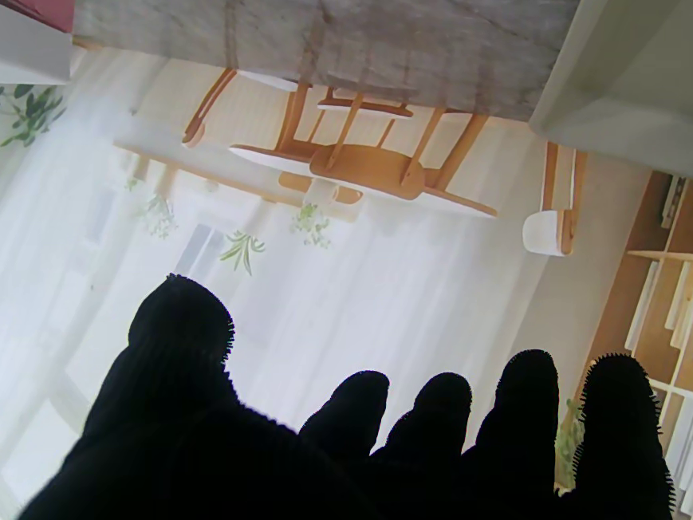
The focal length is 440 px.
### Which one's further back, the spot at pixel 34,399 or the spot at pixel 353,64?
The spot at pixel 34,399

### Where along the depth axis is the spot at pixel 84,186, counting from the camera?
78.0 cm

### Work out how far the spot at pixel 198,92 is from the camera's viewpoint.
71.4 cm

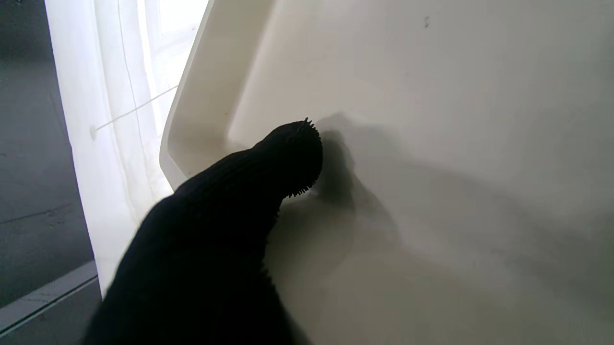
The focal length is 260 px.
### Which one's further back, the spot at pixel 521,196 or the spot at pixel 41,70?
The spot at pixel 41,70

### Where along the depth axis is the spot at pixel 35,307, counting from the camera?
162.1 cm

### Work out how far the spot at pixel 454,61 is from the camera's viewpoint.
8.8 cm

